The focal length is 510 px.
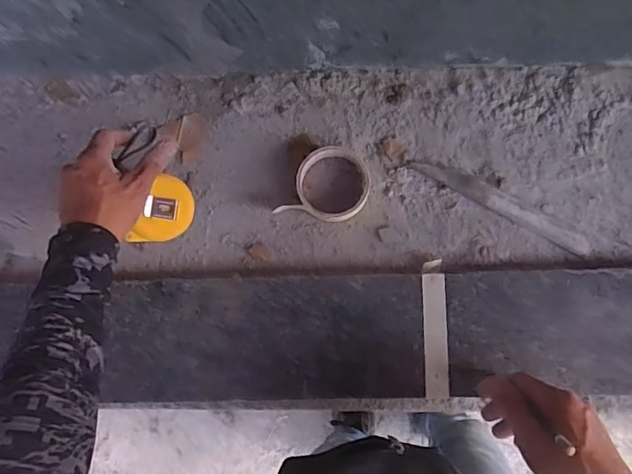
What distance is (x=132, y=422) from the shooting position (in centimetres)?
135.4

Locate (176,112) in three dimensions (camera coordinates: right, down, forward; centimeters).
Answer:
(-17.3, -15.4, 63.2)

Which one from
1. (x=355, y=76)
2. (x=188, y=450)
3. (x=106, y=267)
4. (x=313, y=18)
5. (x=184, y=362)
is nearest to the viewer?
(x=106, y=267)

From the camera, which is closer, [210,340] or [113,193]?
[113,193]

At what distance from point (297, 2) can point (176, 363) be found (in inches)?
15.66

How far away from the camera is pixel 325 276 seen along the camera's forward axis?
0.572 m

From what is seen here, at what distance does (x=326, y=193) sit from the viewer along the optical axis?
1.983 feet

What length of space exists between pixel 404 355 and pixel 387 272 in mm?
96

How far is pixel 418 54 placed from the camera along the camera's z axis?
0.588 m

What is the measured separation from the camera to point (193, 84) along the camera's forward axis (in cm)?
63.7

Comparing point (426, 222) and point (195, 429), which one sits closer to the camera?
point (426, 222)

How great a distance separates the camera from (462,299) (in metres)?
0.559

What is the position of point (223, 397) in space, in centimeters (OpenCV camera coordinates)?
(-10.2, 17.9, 56.7)

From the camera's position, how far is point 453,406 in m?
0.568

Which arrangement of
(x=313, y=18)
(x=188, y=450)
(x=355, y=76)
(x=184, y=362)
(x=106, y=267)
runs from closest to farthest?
(x=106, y=267), (x=313, y=18), (x=184, y=362), (x=355, y=76), (x=188, y=450)

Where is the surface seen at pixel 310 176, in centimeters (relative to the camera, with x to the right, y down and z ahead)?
(-0.6, -7.4, 61.6)

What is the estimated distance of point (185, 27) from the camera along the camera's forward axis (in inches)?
20.85

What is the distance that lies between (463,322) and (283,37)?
1.202ft

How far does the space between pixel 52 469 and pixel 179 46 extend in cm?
42.8

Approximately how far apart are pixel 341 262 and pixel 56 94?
41.5 cm

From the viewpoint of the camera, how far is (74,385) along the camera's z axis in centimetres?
38.9

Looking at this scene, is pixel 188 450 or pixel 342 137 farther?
pixel 188 450

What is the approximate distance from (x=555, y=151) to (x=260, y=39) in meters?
0.367
